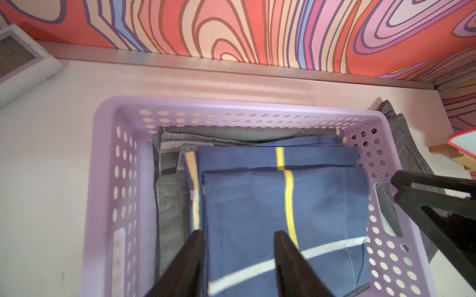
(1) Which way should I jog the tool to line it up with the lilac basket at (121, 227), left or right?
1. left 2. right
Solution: 1
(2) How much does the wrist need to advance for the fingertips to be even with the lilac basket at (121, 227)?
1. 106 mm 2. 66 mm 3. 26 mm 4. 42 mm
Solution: 3
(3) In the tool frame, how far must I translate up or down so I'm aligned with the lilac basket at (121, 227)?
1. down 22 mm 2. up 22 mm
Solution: 1
